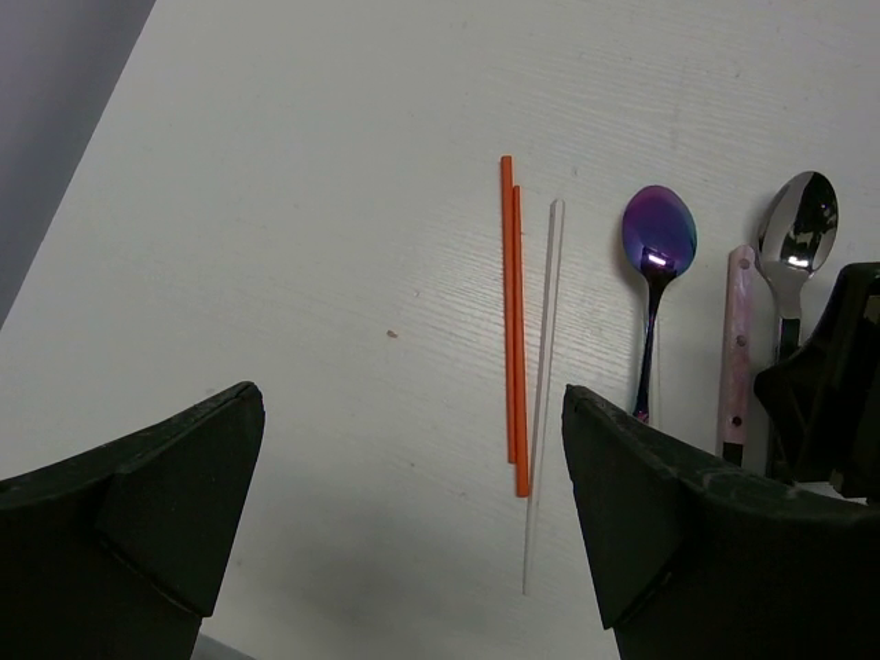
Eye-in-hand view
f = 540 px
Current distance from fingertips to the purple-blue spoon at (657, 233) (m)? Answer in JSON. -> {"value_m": 0.222}
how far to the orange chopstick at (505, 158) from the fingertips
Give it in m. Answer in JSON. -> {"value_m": 0.236}
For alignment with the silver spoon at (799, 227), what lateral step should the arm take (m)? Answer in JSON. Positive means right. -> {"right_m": 0.210}
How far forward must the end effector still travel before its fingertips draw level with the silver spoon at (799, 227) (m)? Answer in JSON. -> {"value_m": 0.154}
